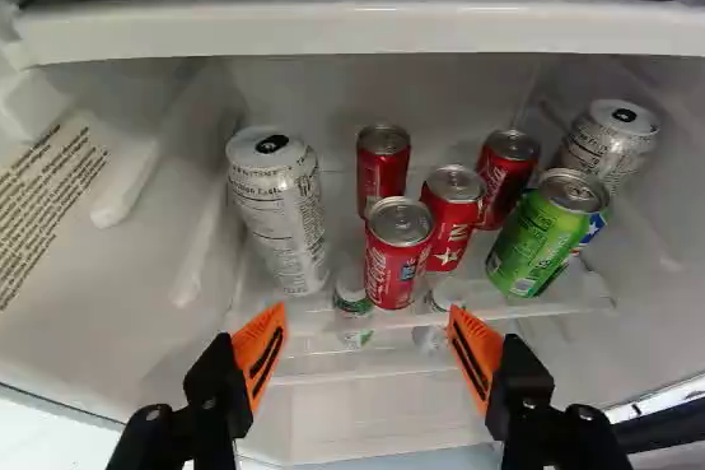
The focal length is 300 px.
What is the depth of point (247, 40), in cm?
11.0
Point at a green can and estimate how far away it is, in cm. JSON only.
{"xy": [538, 238], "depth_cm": 25.0}
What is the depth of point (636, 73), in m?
0.261
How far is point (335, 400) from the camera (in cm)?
59.9
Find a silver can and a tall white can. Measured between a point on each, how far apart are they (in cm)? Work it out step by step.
Silver can: at (607, 142), depth: about 23.5 cm
Tall white can: at (281, 215), depth: about 22.4 cm
Offset across the image: about 25.8 cm
Depth offset = 23.5 - 22.4 = 1.1 cm
Total distance = sqrt(offset across the image^2 + depth offset^2) = sqrt(25.8^2 + 1.1^2) = 25.8 cm
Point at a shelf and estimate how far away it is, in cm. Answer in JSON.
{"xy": [559, 293], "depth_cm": 31.7}
